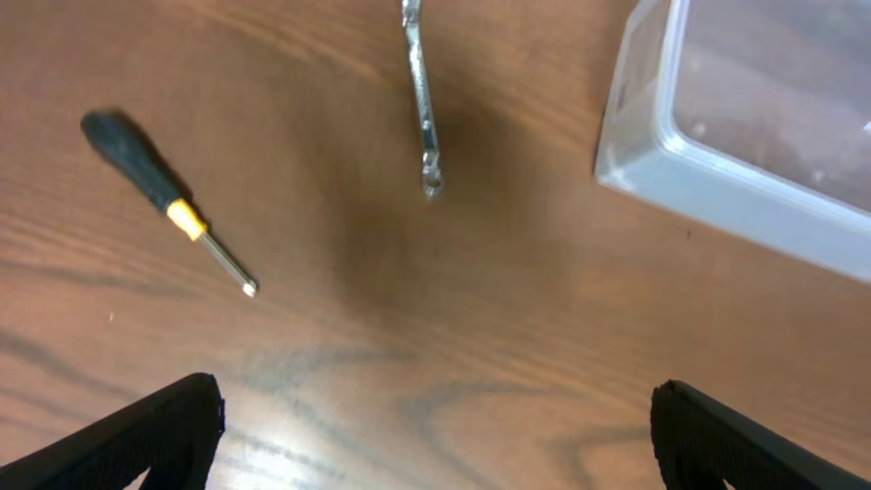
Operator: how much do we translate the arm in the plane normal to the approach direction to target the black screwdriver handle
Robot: 19.5 cm to the left; 1.1 cm up
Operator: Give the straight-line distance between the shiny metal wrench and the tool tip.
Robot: 23.6 cm
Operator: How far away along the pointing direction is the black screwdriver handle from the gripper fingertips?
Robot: 19.7 cm
